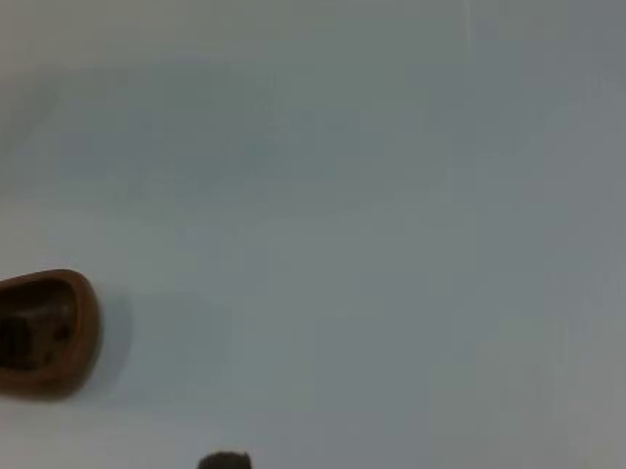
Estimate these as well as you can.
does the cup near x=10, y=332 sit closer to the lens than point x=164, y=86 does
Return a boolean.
True
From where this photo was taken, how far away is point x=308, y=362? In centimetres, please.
46.2 centimetres, roughly.
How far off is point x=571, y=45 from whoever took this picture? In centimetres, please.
I'd estimate 63.9 centimetres.
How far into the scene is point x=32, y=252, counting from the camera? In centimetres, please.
Its depth is about 52.3 centimetres.
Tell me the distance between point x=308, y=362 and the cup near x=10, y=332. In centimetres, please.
Just about 16.1 centimetres.
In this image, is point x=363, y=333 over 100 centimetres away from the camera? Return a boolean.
False
